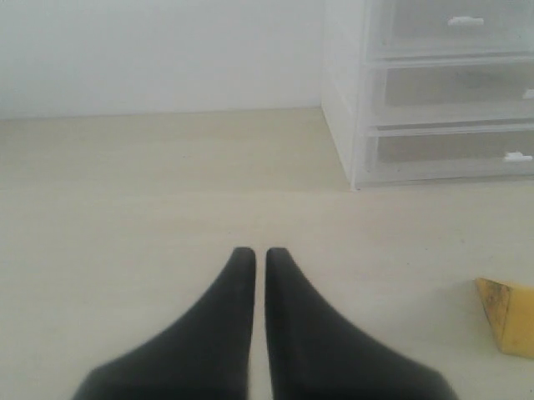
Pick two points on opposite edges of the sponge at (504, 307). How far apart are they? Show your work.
Real size: about 5.0 cm
Edge pixels: (504, 283), (504, 352)
Size in the image = 352 - 283 = 69 px
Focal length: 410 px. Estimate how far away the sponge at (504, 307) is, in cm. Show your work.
Distance = focal length * real size / size in the image = 410 * 5.0 / 69 = 29.7 cm
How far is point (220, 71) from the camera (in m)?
0.657
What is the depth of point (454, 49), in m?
0.404
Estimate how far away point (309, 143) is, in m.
0.589
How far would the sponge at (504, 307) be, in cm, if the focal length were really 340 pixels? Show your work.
Distance = focal length * real size / size in the image = 340 * 5.0 / 69 = 24.6 cm
